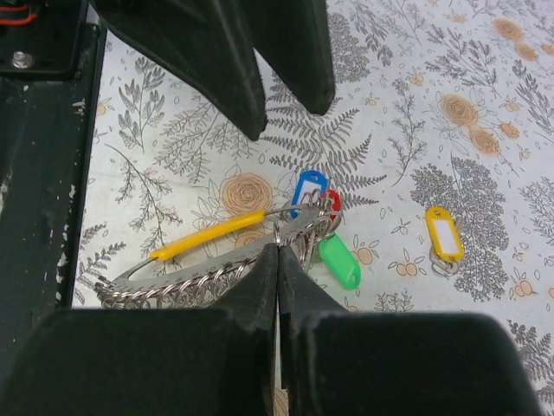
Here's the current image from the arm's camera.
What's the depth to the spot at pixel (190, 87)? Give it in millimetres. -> About 291 mm
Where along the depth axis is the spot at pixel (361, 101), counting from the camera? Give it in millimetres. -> About 319 mm
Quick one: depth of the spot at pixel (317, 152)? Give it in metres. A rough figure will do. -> About 0.28 m
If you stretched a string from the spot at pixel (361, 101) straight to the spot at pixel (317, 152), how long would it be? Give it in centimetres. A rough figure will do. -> About 8 cm
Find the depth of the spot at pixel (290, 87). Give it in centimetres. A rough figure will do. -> About 13 cm
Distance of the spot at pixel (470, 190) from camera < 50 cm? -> Yes
